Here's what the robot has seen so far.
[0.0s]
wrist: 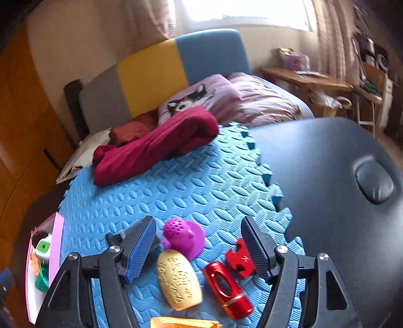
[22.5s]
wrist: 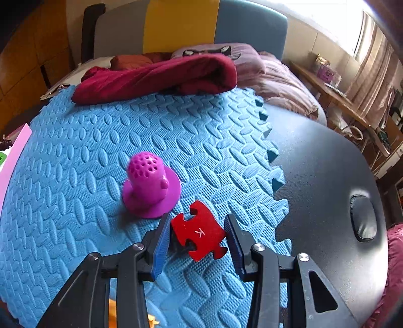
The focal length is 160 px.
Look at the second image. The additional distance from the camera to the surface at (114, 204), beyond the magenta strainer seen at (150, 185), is 21 millimeters.
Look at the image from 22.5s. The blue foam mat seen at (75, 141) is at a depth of 169 millimeters.
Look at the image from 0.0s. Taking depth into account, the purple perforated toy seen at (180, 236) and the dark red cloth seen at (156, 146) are 189 millimeters apart.
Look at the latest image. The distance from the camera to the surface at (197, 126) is 199 millimeters.
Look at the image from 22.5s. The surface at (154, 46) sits 579 millimeters from the camera.
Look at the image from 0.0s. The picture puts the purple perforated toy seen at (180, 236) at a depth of 160 millimeters.
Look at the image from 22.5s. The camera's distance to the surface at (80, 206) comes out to 124 millimeters.
